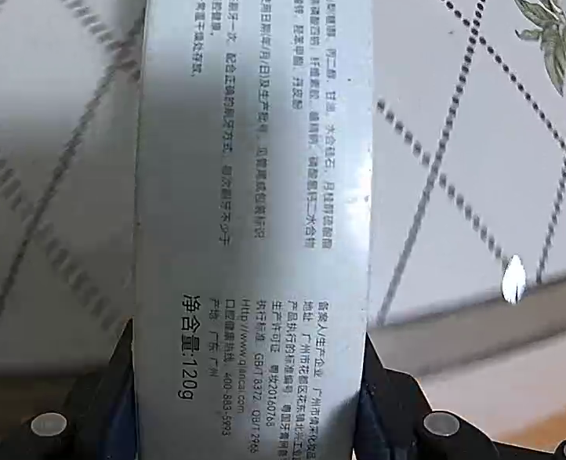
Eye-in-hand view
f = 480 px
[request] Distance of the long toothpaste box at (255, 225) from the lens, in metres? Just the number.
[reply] 0.088
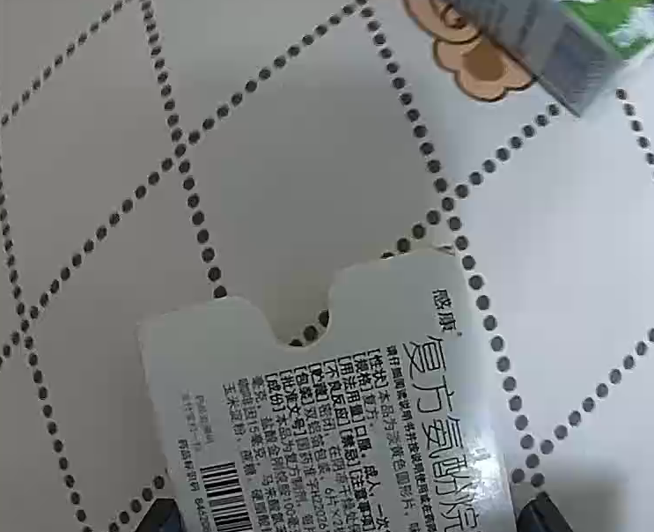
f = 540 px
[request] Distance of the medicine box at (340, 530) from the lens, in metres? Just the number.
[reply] 0.115
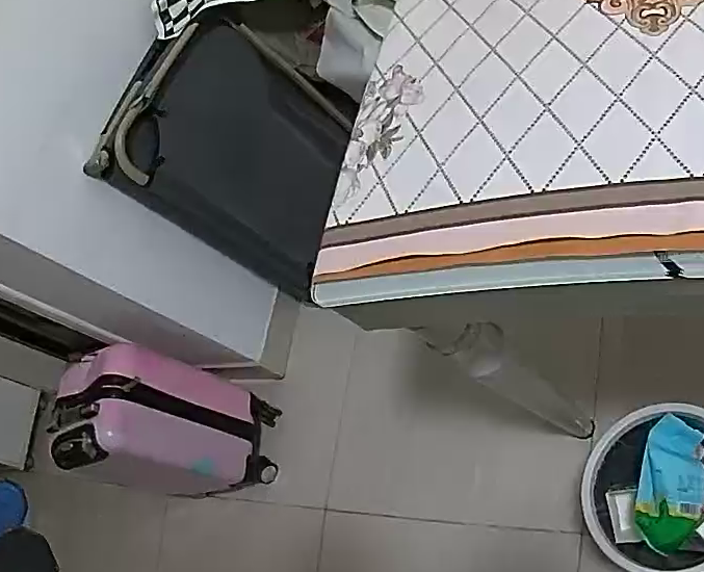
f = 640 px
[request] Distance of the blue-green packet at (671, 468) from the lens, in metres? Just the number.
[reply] 0.789
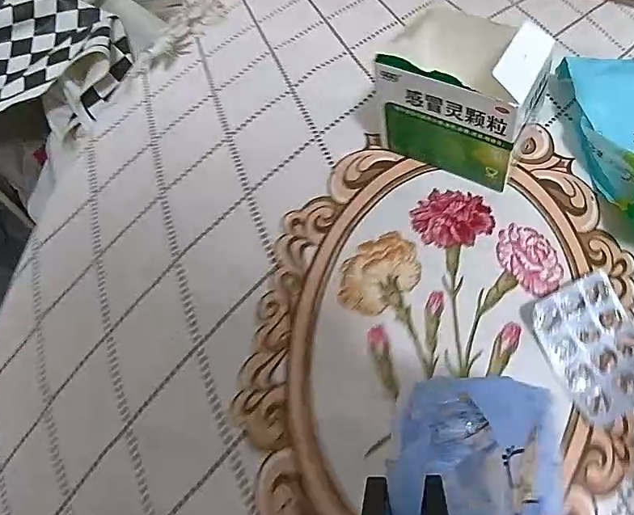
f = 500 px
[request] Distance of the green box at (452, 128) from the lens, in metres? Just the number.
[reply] 0.268
